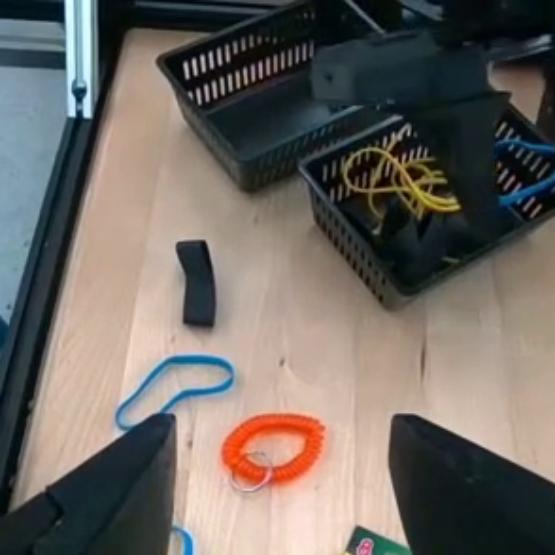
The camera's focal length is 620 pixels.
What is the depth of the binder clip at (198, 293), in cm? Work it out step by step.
Actual span ≈ 5.7 cm
Edge pixels: (192, 239), (202, 327)
Span in the image = √((202 − 192)² + (327 − 239)²) = 89 px
Distance from the camera = focal length × actual span ÷ span in the image = 620 × 5.7 ÷ 89 = 39.7 cm
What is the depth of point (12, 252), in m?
1.376
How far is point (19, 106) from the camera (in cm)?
158.2
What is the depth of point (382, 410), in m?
0.368
